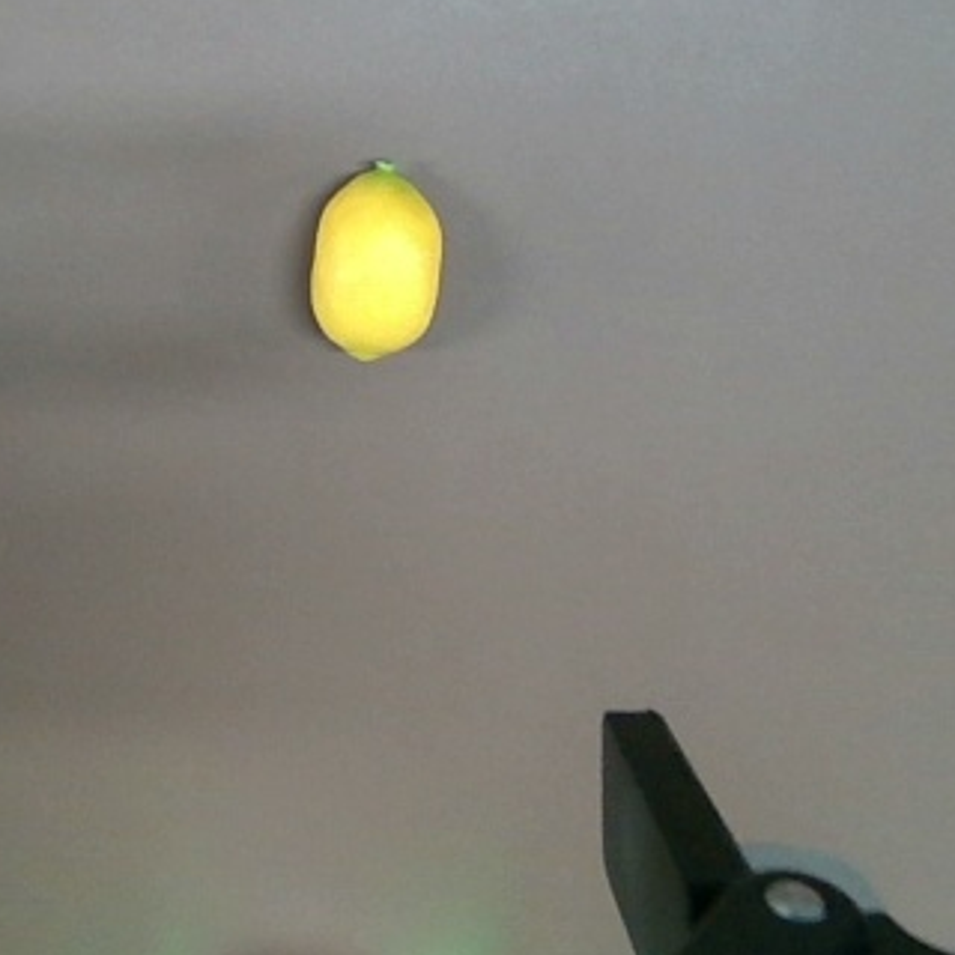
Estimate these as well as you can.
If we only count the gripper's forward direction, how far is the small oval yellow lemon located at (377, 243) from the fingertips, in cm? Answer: 36.2 centimeters
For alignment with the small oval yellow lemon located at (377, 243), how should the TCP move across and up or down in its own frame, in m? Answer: right by 0.030 meters, then up by 0.048 meters
